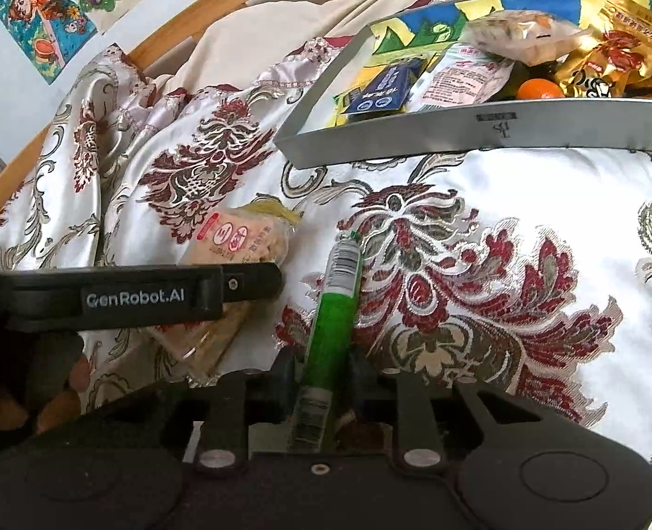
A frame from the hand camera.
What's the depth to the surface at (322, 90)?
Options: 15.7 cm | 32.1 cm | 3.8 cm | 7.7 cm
32.1 cm
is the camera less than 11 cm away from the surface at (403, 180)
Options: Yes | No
No
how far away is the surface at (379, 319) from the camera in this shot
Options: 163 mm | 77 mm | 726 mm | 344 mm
163 mm
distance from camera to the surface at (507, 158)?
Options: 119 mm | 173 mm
173 mm
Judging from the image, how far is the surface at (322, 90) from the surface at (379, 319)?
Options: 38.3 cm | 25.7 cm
25.7 cm
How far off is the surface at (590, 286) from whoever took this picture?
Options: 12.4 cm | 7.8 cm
12.4 cm
